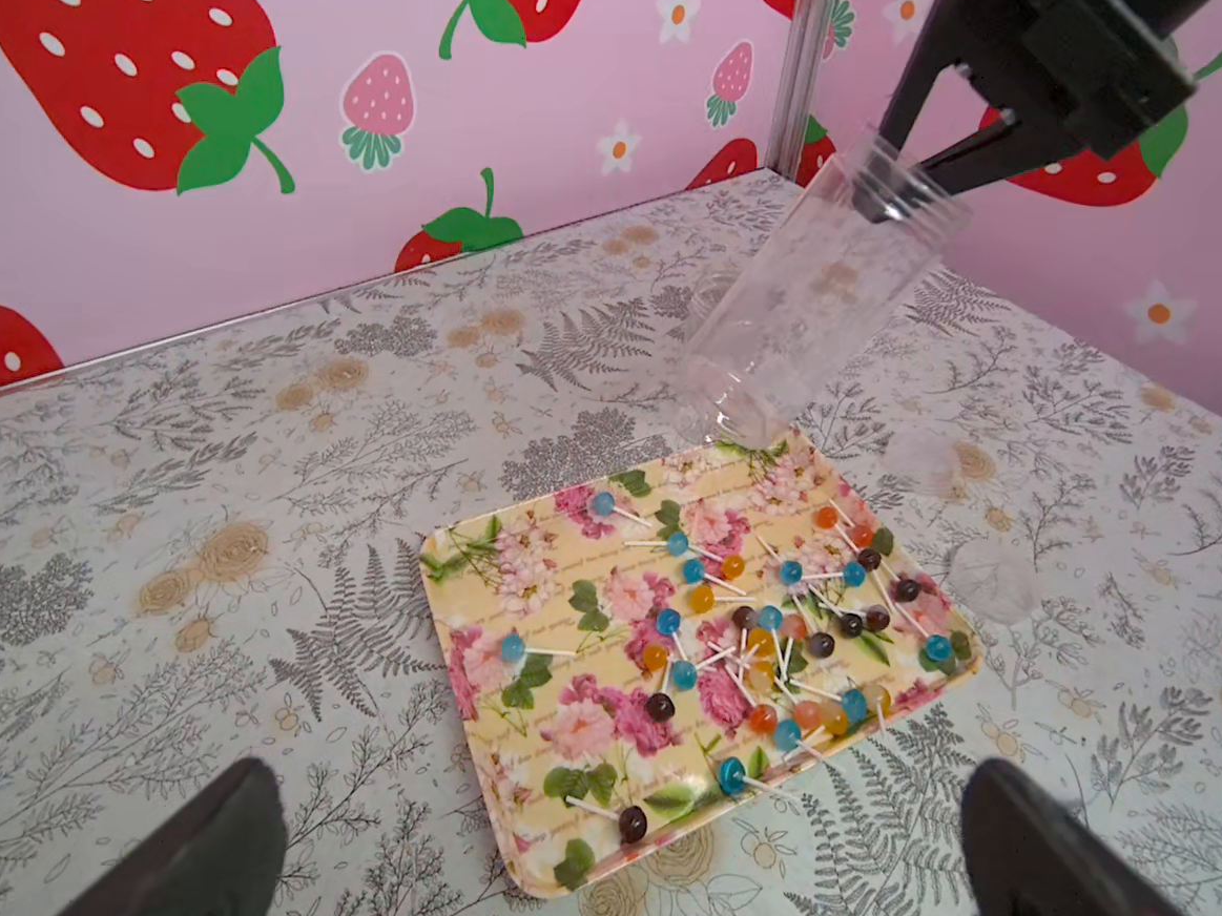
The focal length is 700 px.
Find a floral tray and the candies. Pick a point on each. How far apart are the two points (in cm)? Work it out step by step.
Floral tray: pixel (519, 570), depth ~ 43.7 cm
Candies: pixel (779, 637), depth ~ 41.0 cm
Gap in the image plane ~ 15.8 cm
Depth gap = 43.7 - 41.0 = 2.7 cm
Total distance = sqrt(gap in the image plane**2 + depth gap**2) = sqrt(15.8**2 + 2.7**2) = 16.0 cm
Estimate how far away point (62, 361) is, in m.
0.567
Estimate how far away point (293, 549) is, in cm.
44.3
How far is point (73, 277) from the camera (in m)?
0.542
